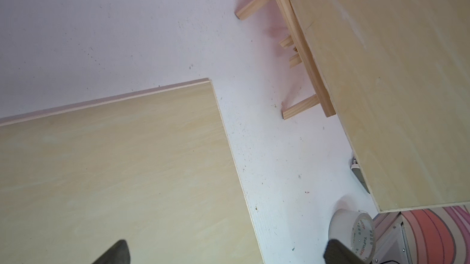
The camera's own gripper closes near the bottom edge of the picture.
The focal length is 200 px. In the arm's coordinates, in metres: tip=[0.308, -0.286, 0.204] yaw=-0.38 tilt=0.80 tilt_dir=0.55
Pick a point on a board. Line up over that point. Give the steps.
Board: pixel (50, 186)
Going straight down, the gripper lands at: (149, 200)
Gap right in the image ≈ -0.097 m
Gap up in the image ≈ 0.020 m
Image right, in the arm's axes = (cos(yaw), sin(yaw)) = (cos(-0.38), sin(-0.38)) = (0.929, -0.371)
Image up, in the arm's axes = (-sin(yaw), cos(yaw)) = (0.371, 0.929)
Move = gap right * image right + gap up * image up = -0.097 * (0.929, -0.371) + 0.020 * (0.371, 0.929) = (-0.083, 0.055) m
New position = tip + move = (0.308, -0.286) + (-0.083, 0.055) = (0.225, -0.231) m
Length of the move = sqrt((-0.083)^2 + 0.055^2) = 0.100 m
Lined up to begin with (within 0.02 m)? 0.100 >= 0.02, so no
